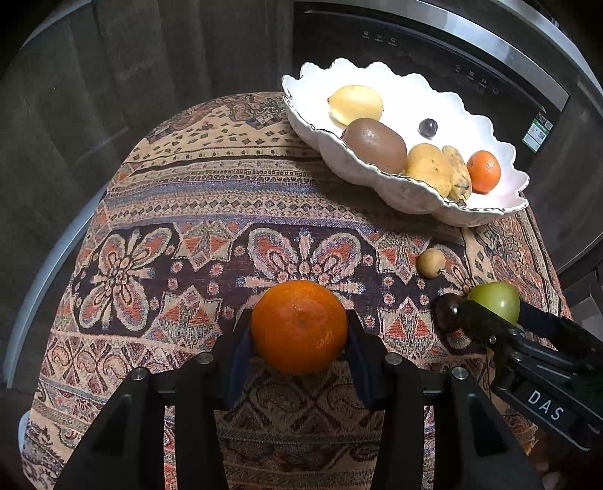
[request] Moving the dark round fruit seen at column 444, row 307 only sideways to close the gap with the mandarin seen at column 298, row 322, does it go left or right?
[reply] left
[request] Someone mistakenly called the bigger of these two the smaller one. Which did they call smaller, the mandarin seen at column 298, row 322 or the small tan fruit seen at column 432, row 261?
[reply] the mandarin
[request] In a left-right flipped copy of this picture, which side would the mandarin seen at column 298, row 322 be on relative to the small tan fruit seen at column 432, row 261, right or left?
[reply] right
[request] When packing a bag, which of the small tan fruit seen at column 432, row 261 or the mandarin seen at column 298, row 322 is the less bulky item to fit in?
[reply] the small tan fruit
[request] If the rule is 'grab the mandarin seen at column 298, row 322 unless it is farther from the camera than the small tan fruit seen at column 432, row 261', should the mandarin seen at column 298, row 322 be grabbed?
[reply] yes
